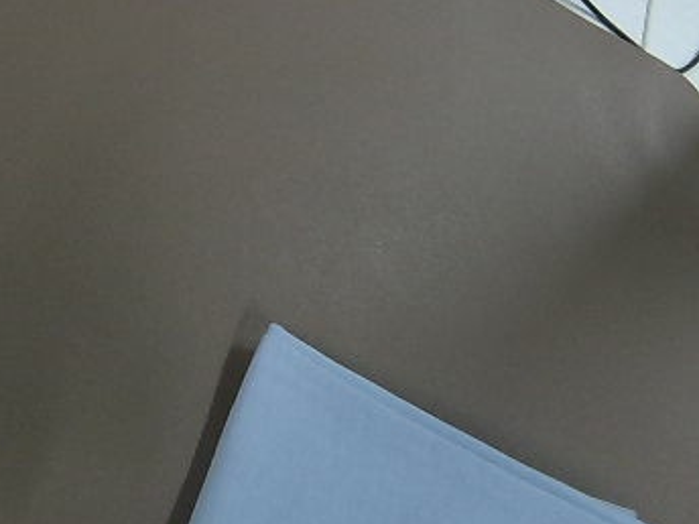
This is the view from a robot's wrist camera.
Report the depth value at the point at (206, 368). 25.2 cm
Report the depth value at the point at (673, 295). 35.9 cm
Report the depth value at the point at (683, 161). 39.1 cm
Report the depth value at the point at (275, 478). 25.2 cm
Report the depth value at the point at (647, 193). 37.3 cm
Report the depth value at the point at (519, 386). 30.6 cm
What's the distance from my viewpoint to the point at (537, 90)? 36.2 cm
Q: distance between the point at (206, 368) and the point at (519, 386)? 10.6 cm
